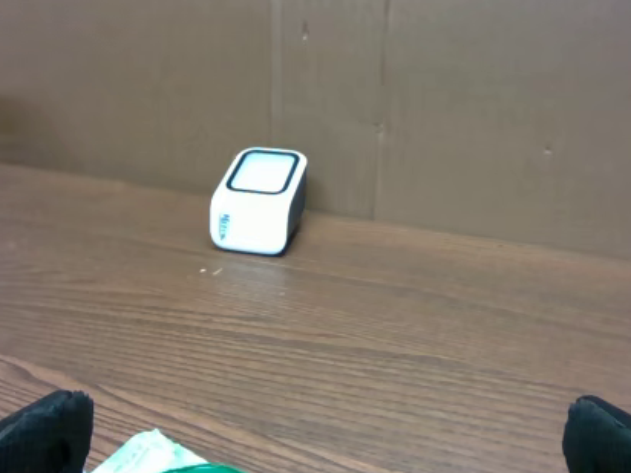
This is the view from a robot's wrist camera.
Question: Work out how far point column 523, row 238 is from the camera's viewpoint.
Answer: about 60cm

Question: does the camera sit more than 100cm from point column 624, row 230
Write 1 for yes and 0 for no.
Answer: 0

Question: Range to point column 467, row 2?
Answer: about 53cm

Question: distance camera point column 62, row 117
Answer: about 80cm

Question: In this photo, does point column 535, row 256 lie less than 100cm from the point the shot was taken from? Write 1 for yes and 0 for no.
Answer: 1

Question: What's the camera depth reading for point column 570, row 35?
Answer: about 50cm

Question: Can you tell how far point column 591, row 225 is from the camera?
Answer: about 57cm

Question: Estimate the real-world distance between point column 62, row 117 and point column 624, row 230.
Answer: about 82cm

